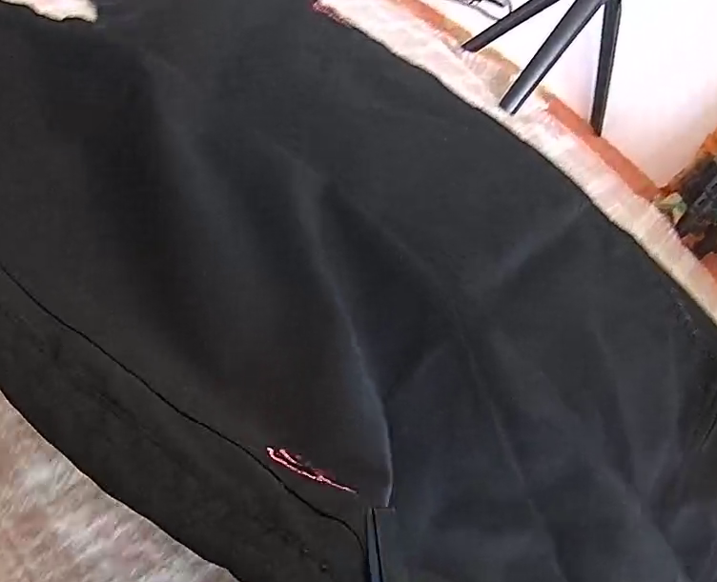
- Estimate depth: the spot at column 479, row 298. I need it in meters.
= 0.283
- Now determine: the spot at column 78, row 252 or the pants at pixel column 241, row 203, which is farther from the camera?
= pants at pixel column 241, row 203
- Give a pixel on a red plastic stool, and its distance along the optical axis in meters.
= not in the image
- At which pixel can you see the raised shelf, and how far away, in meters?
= not in view
